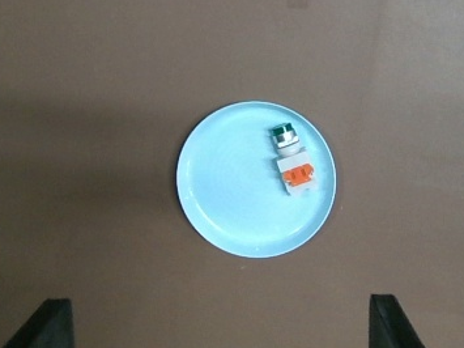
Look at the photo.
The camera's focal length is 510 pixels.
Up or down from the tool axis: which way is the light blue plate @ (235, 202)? Down.
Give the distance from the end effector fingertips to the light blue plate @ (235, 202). 43.8 centimeters.
